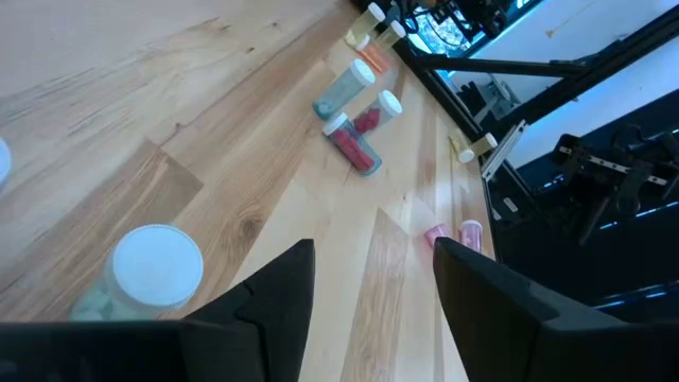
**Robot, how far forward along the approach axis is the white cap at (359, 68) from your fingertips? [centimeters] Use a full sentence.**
Projected onto the approach axis, the distance from the fingertips to the white cap at (359, 68) comes to 22.9 cm.

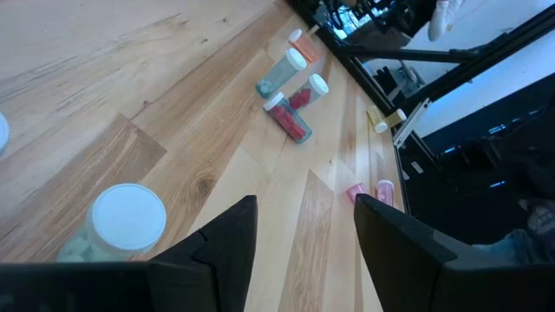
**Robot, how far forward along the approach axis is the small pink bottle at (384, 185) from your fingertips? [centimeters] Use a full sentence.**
Projected onto the approach axis, the distance from the fingertips to the small pink bottle at (384, 185) comes to 29.8 cm.

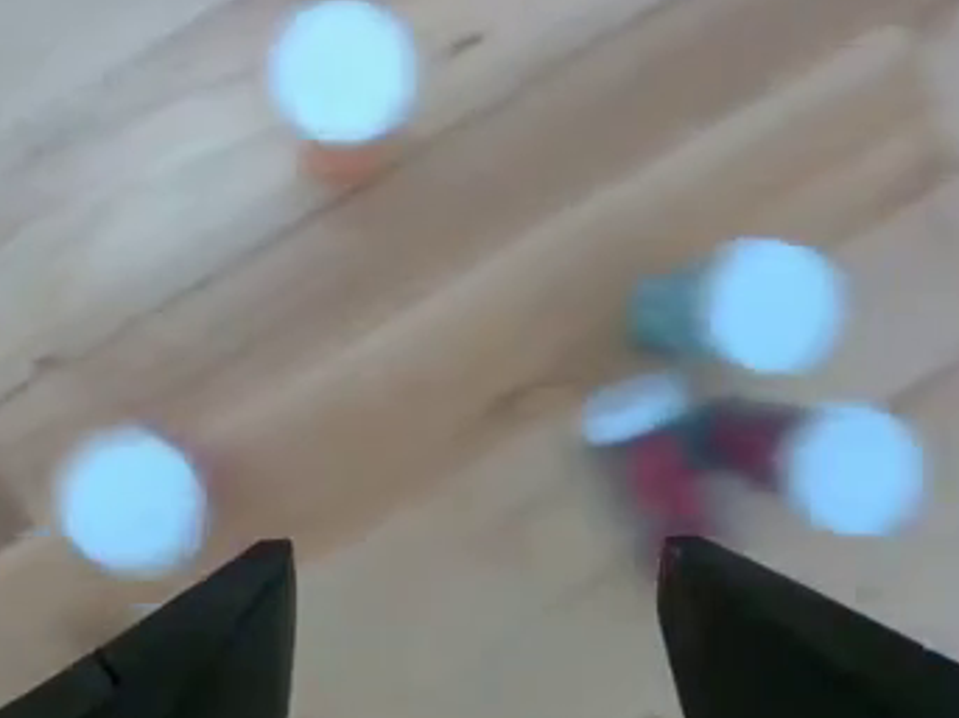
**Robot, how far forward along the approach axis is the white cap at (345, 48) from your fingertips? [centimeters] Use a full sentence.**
Projected onto the approach axis, the distance from the fingertips to the white cap at (345, 48) comes to 8.3 cm.

